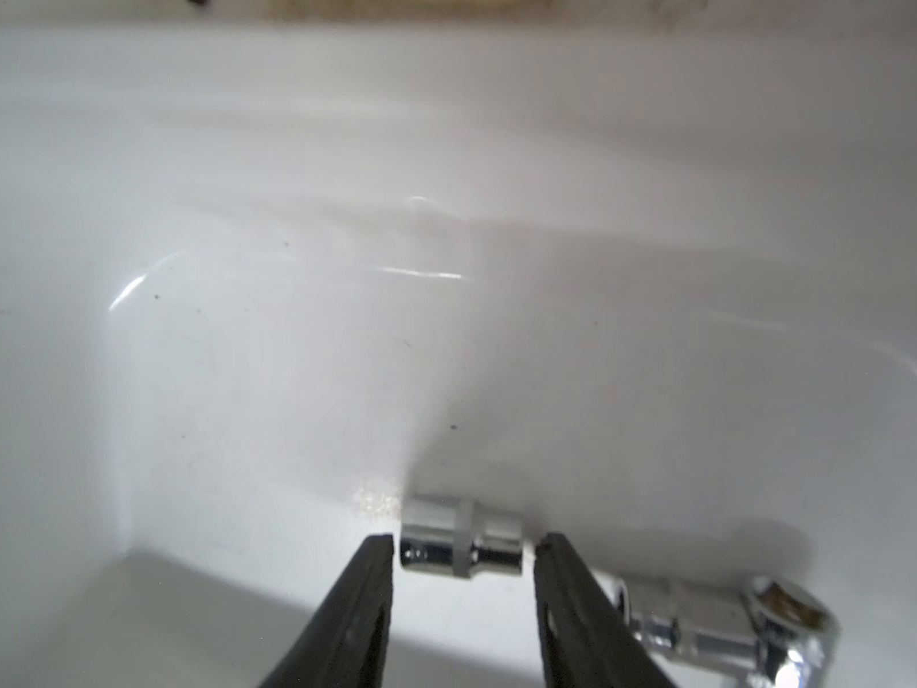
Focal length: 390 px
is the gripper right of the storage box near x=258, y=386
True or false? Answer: True
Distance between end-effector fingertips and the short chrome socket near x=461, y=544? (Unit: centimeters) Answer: The gap from the gripper tips to the short chrome socket near x=461, y=544 is around 0.8 cm.
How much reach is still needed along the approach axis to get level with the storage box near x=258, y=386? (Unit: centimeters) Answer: The storage box near x=258, y=386 lies ahead of the gripper tips, along the gripper axis, by 2.7 cm.
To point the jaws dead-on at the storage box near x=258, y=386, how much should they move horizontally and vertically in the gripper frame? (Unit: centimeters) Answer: To center the storage box near x=258, y=386 on the tool axis, the gripper moves 5.5 cm to the left and 3.0 cm up.
